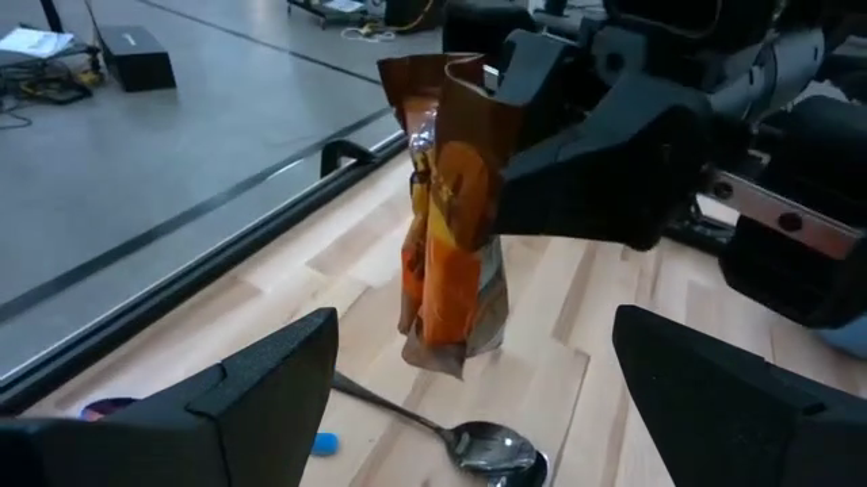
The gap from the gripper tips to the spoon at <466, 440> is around 0.261 metres.
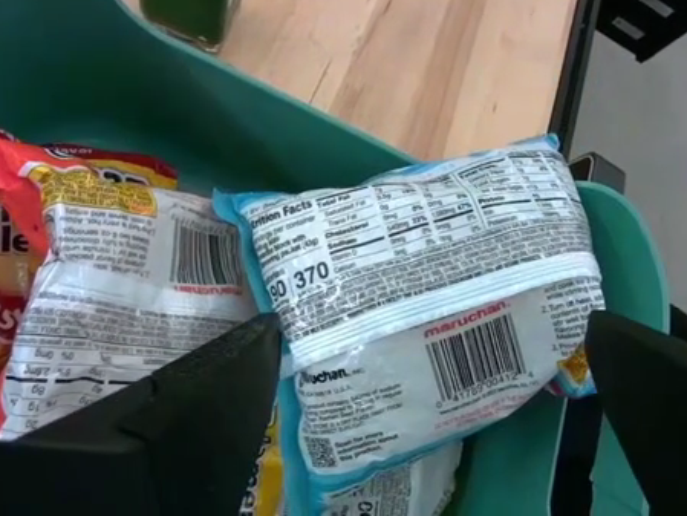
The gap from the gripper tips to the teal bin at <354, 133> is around 0.113 metres.
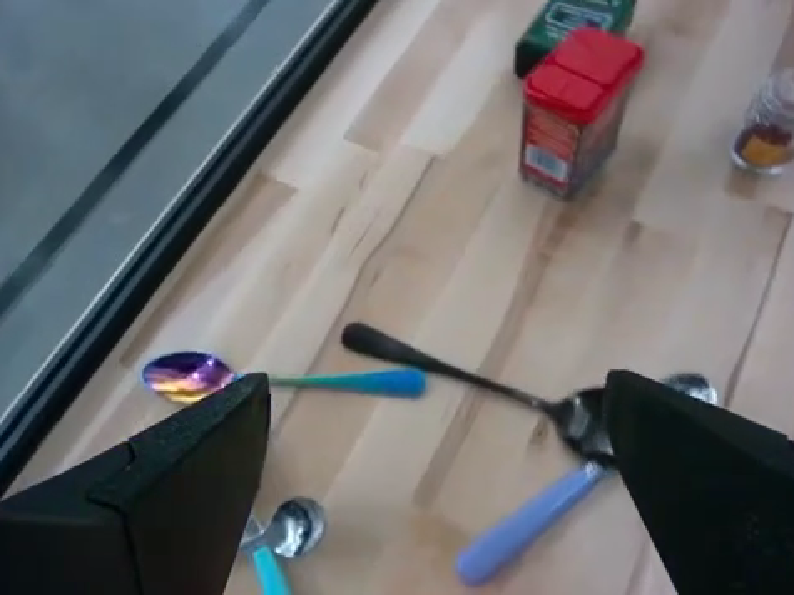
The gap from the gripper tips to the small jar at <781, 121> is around 0.329 metres.
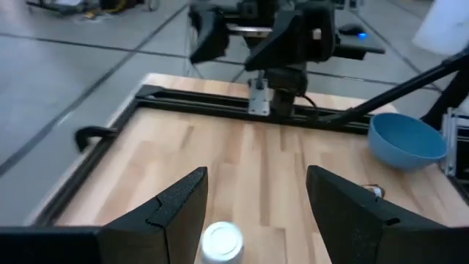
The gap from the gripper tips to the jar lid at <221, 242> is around 0.178 metres.
